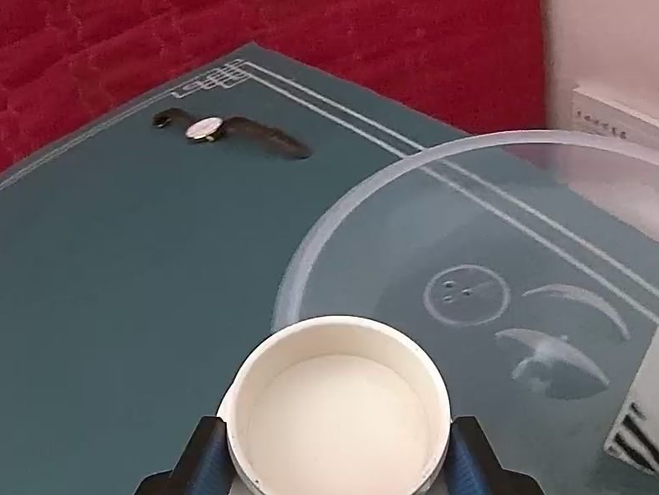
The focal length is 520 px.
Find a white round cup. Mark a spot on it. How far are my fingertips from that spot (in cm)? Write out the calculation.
Where the fingertips would meet: pixel (343, 428), depth ≈ 13.1 cm
White round cup: pixel (337, 413), depth ≈ 12.1 cm
Ahead = object depth − fingertip depth = 12.1 − 13.1 = -1.0 cm
Right of the fingertips ≈ -0.1 cm
Down from the fingertips ≈ -0.6 cm
Straight-line distance = √(ahead² + right² + down²) = √((-1.0)² + (-0.1)² + (-0.6)²) = 1.2 cm
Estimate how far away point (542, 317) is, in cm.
21.1
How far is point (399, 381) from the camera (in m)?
0.12
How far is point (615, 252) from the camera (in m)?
0.23
